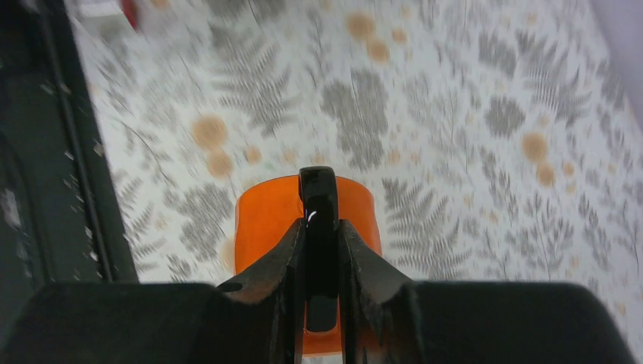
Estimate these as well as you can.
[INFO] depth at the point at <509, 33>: 0.466m.
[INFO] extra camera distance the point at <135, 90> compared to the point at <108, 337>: 0.346m.
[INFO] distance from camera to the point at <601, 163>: 0.461m.
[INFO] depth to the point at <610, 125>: 0.472m.
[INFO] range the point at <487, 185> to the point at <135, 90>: 0.451m.
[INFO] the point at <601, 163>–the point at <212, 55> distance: 0.549m.
